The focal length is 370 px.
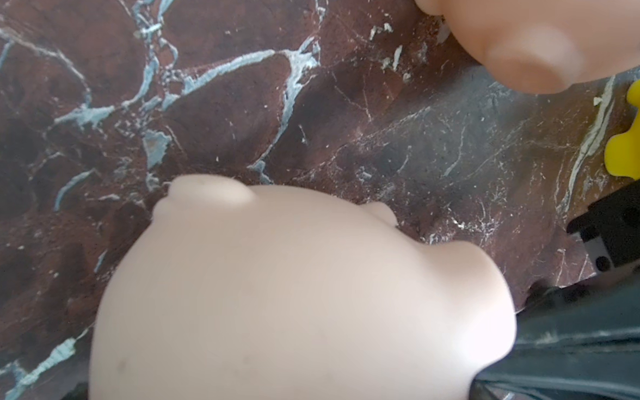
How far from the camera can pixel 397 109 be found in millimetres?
195

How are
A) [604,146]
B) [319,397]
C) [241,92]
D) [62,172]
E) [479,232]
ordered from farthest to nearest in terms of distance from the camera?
[604,146]
[479,232]
[241,92]
[62,172]
[319,397]

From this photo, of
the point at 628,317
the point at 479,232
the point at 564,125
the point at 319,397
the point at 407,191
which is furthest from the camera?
the point at 564,125

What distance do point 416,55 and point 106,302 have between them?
0.180 meters

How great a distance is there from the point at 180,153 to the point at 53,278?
0.063 m

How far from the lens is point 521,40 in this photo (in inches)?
5.89

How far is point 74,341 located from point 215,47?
0.120m

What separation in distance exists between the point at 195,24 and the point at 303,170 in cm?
7.4

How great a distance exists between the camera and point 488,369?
9.7cm

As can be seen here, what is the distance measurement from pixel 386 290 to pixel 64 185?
0.115m

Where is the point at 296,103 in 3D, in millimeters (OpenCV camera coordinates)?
(-11, -41, 165)

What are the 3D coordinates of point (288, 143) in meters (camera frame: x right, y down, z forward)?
(-0.015, -0.024, 0.165)

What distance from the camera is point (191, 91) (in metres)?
0.141

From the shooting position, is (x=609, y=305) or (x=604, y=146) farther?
(x=604, y=146)

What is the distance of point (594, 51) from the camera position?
0.148 meters

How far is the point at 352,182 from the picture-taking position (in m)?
0.185

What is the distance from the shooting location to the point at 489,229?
0.239 metres

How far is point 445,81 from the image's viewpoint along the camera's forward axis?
0.210 m

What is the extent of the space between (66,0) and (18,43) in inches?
0.84

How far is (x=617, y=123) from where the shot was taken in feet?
0.985

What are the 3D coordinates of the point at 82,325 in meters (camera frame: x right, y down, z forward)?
(-0.089, 0.044, 0.129)

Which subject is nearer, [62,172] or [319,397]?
[319,397]

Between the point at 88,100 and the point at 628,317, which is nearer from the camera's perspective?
the point at 628,317
